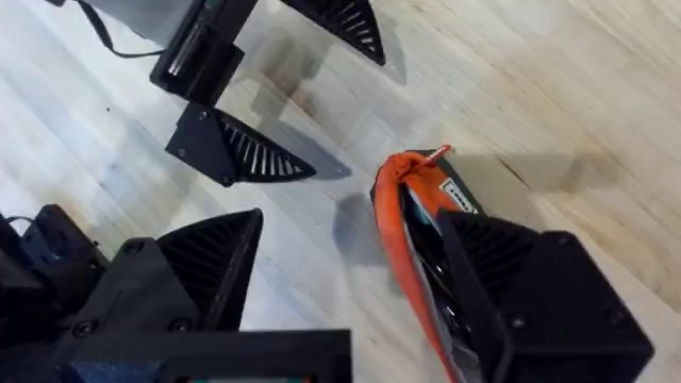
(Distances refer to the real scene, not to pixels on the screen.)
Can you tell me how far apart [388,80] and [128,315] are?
315mm

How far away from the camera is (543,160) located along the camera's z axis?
34.6 cm

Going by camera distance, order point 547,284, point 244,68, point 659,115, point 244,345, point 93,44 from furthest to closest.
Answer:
1. point 93,44
2. point 244,68
3. point 659,115
4. point 547,284
5. point 244,345

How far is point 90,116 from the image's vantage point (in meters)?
0.459

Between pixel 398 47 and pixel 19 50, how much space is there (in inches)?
18.43

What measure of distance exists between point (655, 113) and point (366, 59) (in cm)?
25.3

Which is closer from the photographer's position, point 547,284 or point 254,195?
point 547,284

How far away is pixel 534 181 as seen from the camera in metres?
0.348

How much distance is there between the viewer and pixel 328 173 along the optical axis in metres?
0.393

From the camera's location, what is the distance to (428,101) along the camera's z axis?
36.8cm

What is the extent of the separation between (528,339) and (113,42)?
0.511 metres

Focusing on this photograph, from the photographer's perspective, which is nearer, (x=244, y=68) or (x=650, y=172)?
(x=650, y=172)

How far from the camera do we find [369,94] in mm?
381

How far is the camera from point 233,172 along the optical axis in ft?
0.891

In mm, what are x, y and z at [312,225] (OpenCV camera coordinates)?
(-34, 40, 399)

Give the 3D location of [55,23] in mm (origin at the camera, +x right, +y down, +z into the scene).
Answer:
(-348, -196, 467)

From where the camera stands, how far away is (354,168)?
0.386 meters

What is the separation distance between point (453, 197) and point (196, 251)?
0.705ft

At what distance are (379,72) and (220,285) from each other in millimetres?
295

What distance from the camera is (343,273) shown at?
1.288ft

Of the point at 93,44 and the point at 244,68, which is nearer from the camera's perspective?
the point at 244,68

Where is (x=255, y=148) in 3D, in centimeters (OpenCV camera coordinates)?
(-6.5, -2.7, 28.1)

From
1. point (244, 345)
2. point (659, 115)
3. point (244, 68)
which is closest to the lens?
point (244, 345)
